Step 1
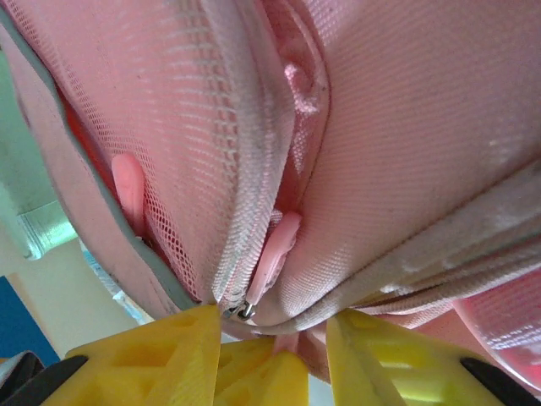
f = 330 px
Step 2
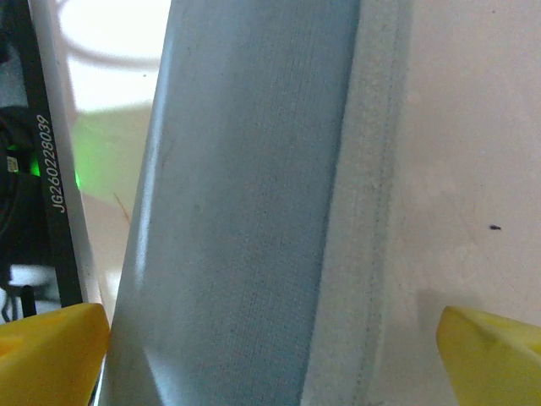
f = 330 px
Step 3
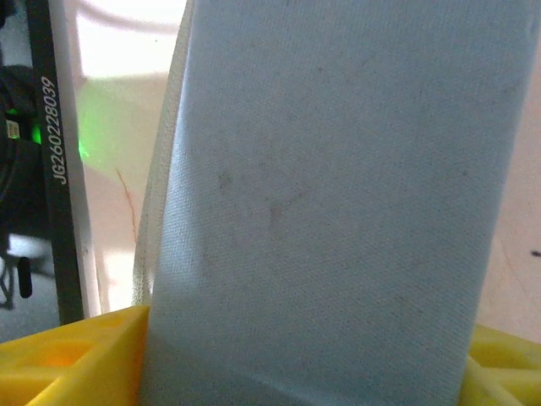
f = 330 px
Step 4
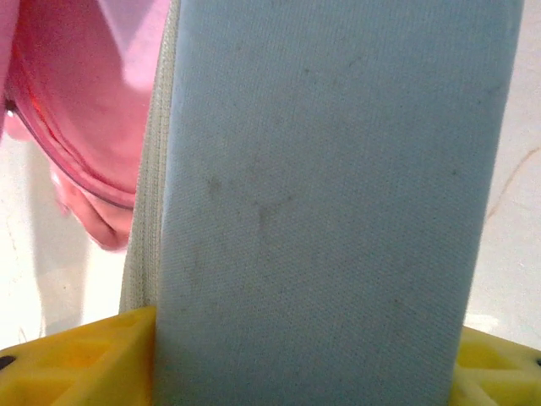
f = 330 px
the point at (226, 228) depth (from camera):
6.4 centimeters.
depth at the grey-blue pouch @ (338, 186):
6.0 centimeters.
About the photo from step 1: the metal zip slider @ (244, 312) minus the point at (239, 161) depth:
2.9 centimeters.
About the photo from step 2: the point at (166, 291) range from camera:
8.3 centimeters.
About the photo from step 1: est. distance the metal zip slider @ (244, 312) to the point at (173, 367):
4.1 centimeters.
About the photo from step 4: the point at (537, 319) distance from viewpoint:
18.5 centimeters.
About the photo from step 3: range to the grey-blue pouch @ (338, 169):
6.3 centimeters.
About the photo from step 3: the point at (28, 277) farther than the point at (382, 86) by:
6.5 centimeters.
